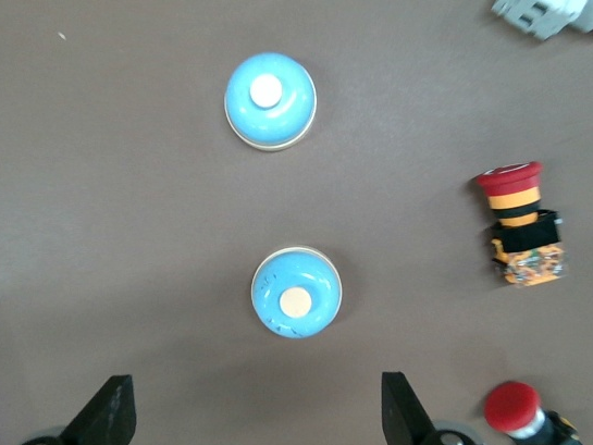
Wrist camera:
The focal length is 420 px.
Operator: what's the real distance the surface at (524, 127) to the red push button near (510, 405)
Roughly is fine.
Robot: It's about 189 mm.
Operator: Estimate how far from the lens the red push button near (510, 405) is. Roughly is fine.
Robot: The red push button near (510, 405) sits about 283 mm away.
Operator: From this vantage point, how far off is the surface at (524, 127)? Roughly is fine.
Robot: I'd estimate 293 mm.
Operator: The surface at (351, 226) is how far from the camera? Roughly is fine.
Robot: Maybe 303 mm.
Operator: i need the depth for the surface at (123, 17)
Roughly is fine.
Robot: Around 301 mm.
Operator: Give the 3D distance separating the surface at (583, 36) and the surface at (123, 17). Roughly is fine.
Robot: About 319 mm.
